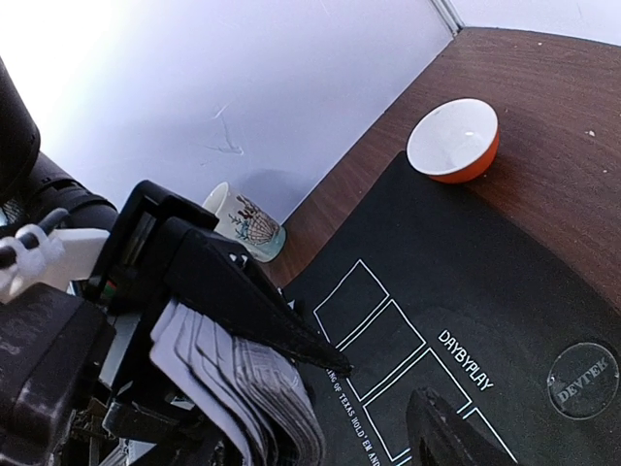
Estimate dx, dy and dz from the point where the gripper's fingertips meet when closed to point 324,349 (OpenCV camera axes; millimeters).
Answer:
(2, -10, 26)

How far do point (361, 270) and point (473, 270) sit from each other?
0.479 feet

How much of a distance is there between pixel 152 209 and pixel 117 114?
1.664 ft

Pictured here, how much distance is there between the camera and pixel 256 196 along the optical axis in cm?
64.4

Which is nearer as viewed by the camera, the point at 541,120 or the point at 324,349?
the point at 324,349

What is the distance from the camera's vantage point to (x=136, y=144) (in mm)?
516

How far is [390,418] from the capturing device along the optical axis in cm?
28.1

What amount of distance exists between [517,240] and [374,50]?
0.466 m

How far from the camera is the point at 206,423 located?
0.072 m

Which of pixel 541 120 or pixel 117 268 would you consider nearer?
pixel 117 268

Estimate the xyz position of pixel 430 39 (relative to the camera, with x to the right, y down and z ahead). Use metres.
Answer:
(0.243, -0.403, 0.587)

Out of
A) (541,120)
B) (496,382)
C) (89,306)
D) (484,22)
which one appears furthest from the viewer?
(484,22)

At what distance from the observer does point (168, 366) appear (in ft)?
0.237

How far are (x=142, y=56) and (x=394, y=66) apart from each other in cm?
47.4

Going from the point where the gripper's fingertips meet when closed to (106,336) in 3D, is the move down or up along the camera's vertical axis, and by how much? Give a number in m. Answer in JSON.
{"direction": "up", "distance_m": 0.029}

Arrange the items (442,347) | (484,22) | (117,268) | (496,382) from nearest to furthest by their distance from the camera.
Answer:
(117,268) → (496,382) → (442,347) → (484,22)

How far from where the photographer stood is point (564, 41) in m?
0.337

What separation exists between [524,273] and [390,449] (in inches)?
8.20

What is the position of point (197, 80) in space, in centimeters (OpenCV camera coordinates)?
(-20.2, -25.7, 50.0)

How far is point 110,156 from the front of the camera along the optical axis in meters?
0.508

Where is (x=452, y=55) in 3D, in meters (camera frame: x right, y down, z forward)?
(0.252, -0.320, 0.511)

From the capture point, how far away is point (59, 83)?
16.08 inches

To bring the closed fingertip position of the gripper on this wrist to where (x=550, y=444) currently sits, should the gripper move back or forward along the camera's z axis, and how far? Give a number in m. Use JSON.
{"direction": "forward", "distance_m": 0.077}

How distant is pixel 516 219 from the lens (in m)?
0.296

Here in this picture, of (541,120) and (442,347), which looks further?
(541,120)

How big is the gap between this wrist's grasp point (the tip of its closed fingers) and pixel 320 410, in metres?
0.291

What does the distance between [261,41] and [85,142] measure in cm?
36.0
